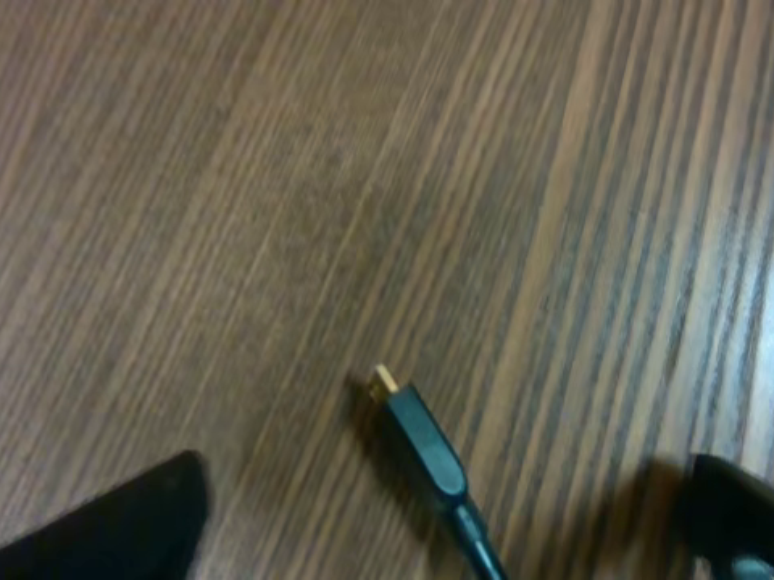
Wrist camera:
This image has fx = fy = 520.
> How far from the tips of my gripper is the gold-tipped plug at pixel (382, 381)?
About 2.4 cm
